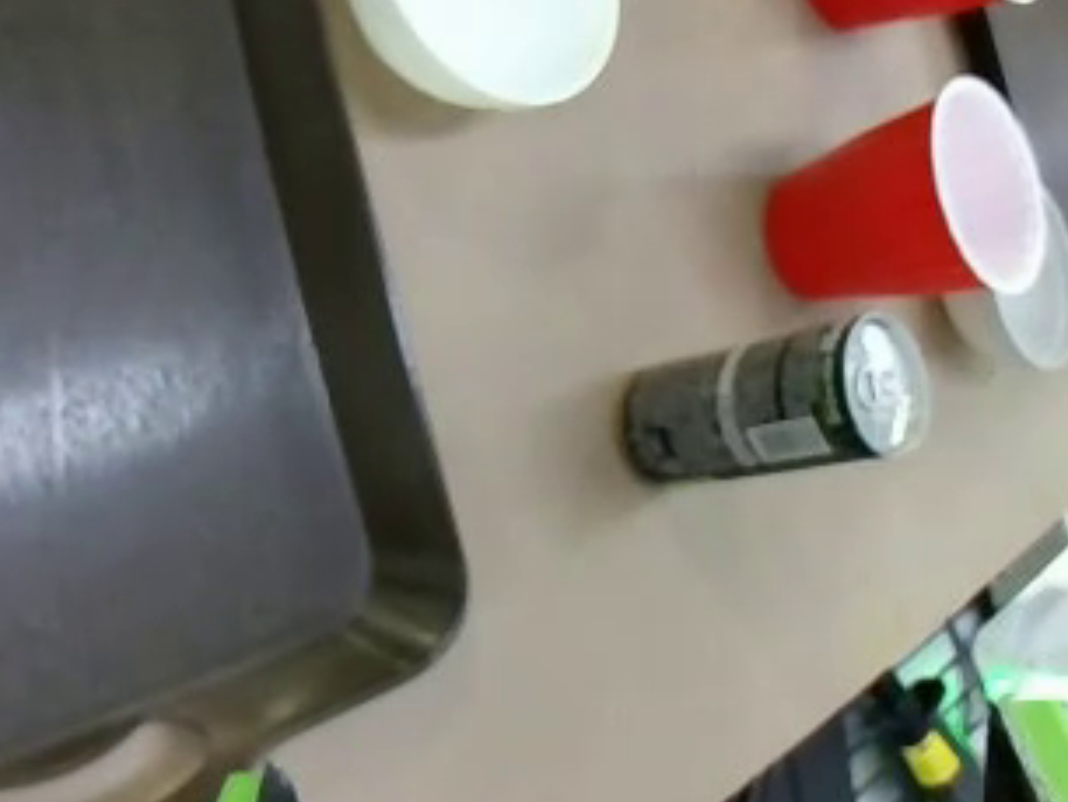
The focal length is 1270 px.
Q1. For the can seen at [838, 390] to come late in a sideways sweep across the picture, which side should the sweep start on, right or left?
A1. left

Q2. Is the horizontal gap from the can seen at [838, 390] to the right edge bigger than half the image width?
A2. no

